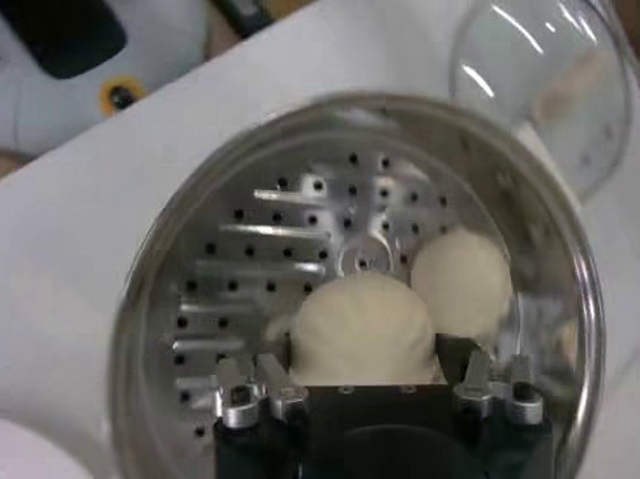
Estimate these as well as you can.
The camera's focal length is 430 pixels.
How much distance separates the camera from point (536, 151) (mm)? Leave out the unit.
524

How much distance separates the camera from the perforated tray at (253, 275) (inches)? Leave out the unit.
11.1

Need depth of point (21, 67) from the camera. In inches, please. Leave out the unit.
32.5

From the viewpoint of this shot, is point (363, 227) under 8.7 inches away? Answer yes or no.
No.

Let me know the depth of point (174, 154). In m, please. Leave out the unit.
0.417

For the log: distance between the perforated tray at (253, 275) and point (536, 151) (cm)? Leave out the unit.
42.0

